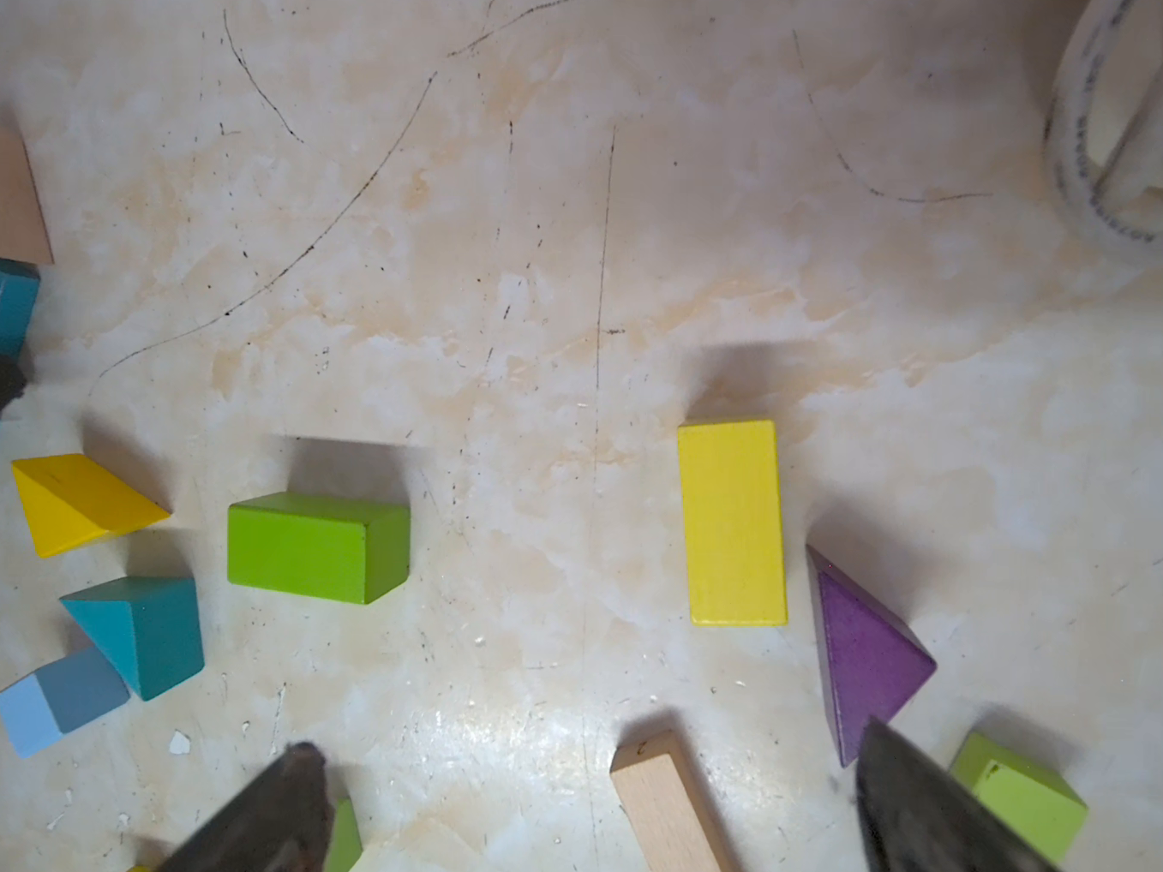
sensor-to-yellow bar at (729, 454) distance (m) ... 0.176
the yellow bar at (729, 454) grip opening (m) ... 0.029
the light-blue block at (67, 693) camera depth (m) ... 0.257
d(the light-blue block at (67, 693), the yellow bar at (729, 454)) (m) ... 0.305
